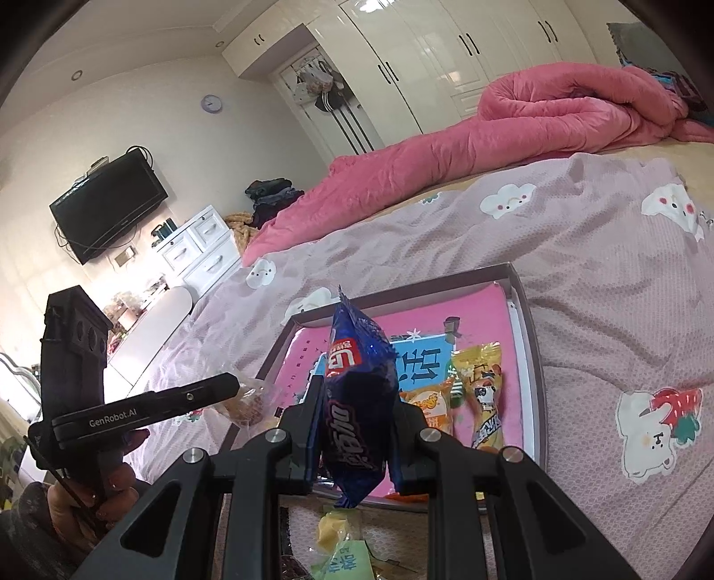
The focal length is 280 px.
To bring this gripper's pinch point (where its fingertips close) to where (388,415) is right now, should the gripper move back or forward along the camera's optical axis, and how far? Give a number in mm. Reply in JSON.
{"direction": "back", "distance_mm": 45}

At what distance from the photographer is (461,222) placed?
0.377 meters

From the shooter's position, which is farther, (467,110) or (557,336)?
(467,110)

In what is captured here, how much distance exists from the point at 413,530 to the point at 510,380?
0.446 ft

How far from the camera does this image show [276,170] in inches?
97.45

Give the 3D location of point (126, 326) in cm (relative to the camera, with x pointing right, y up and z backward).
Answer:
(-129.6, -8.1, -115.5)

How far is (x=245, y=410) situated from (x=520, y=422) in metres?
0.204

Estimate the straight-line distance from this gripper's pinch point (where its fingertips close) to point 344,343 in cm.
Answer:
4.9

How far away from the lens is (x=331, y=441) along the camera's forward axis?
0.088 meters

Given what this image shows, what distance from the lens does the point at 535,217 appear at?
288mm

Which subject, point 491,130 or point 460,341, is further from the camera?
point 491,130

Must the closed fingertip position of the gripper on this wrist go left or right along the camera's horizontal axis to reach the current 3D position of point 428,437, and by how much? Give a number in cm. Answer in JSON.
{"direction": "right", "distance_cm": 2.2}

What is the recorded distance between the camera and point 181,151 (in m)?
1.590

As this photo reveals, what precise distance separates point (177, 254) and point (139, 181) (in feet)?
2.226

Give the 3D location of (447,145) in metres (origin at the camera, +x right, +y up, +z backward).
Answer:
(0.232, 0.415, -0.562)

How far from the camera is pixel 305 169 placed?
2.862 metres

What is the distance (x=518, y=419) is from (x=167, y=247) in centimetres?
169.3

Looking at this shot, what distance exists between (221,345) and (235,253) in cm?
133.9

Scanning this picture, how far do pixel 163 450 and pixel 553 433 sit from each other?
52.5 cm

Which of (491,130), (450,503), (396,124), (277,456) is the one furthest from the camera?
(396,124)

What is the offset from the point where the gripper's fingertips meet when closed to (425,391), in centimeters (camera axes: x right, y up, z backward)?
(5.3, -2.4, -6.9)

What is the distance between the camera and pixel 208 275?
1483 mm

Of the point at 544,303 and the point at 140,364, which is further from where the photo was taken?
the point at 140,364

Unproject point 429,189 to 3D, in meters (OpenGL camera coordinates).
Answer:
(0.194, 0.317, -0.643)

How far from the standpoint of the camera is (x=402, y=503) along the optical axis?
14.4 cm

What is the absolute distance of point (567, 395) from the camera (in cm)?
15.1

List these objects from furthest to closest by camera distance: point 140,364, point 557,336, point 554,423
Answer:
point 140,364 → point 557,336 → point 554,423
